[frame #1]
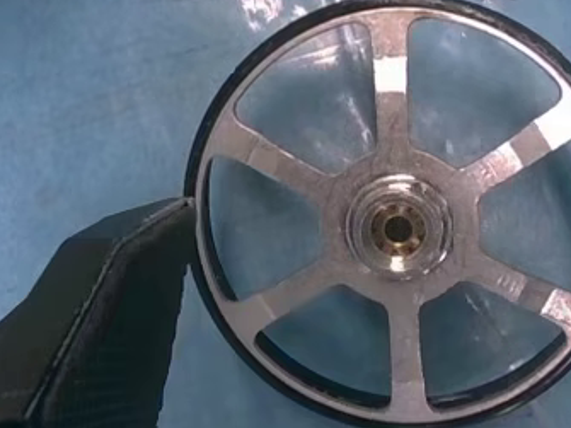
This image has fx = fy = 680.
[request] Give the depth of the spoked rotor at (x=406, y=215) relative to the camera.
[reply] 11.3 centimetres
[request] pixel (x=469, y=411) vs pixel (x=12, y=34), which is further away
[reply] pixel (x=12, y=34)
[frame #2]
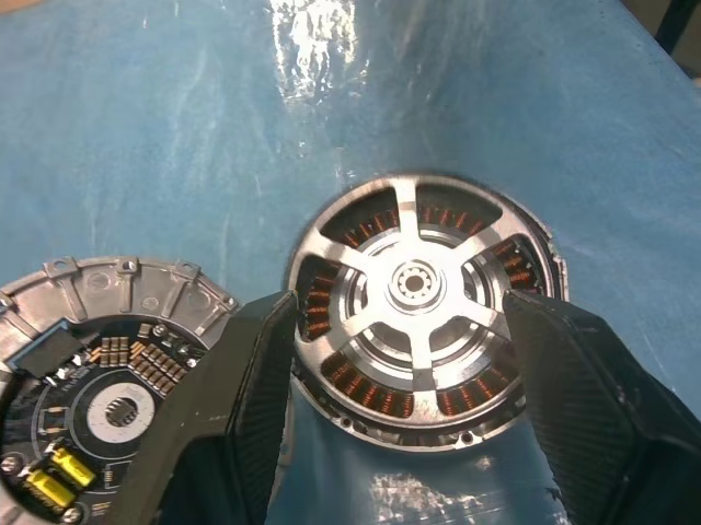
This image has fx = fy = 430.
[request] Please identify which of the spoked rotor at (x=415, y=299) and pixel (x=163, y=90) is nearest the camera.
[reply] the spoked rotor at (x=415, y=299)
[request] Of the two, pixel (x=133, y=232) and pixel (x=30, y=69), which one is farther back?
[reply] pixel (x=30, y=69)
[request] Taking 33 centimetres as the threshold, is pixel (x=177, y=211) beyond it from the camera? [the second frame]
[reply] nope
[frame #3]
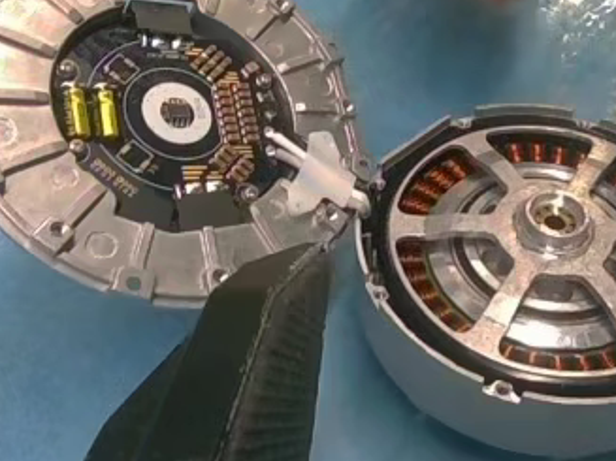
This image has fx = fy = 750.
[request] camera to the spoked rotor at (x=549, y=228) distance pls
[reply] 17.3 centimetres
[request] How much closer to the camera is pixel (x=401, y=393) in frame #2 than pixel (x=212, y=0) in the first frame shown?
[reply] 2.2 centimetres
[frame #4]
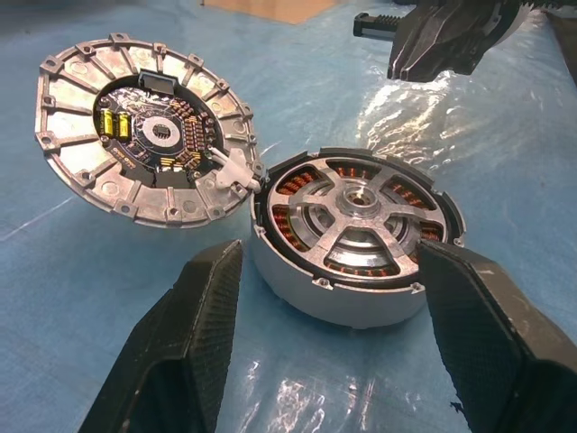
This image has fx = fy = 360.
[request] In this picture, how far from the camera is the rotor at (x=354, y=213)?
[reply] 15.4 centimetres
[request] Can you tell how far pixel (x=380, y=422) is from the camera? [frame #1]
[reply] 12.3 centimetres
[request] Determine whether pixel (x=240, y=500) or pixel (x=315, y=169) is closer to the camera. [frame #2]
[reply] pixel (x=240, y=500)
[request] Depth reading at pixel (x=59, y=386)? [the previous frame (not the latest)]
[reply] 19.1 centimetres
